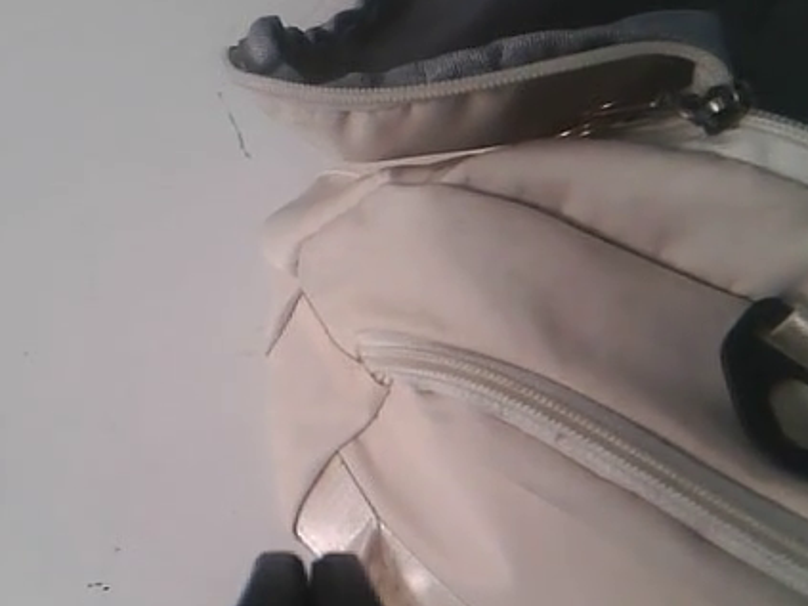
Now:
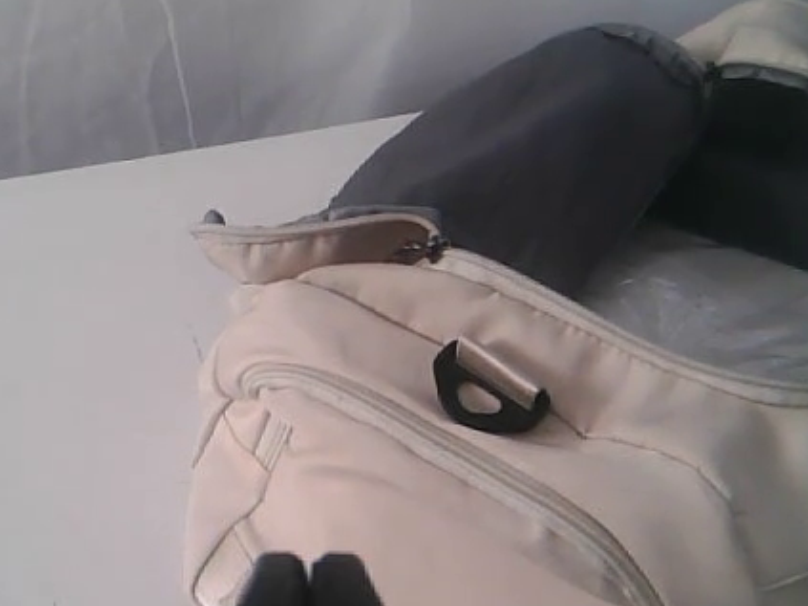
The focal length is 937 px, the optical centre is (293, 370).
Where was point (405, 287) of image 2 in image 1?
[664, 195]
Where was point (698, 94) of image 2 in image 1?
out of view
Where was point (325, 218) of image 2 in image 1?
[493, 62]
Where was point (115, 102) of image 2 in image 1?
out of view
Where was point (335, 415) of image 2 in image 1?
[547, 457]
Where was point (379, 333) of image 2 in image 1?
[610, 283]
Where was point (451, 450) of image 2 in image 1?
[784, 545]
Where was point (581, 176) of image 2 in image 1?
out of view
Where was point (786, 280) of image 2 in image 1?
out of view
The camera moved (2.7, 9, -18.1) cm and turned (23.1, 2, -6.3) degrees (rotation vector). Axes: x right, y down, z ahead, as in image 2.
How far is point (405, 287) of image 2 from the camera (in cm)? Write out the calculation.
In image 1: (664, 195)
Lens distortion: small
Corrected for the turn = (664, 195) rotated by (-23.1, -2, 6.3) degrees = (628, 618)
Shift in y = 618 - 287 = 331 px
Pixels from centre = 618 - 370 = 248 px
Depth = (focal length × move down - pixels from centre × move ahead) / shift = (937 × 9 - 248 × (-18.1)) / 331 = (8433 - (-4488.8)) / 331 = 12921.8 / 331 = 39.0 cm
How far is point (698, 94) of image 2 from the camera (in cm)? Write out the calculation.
In image 1: out of view, so can't triangulate
Depth ≈ 57.9 cm
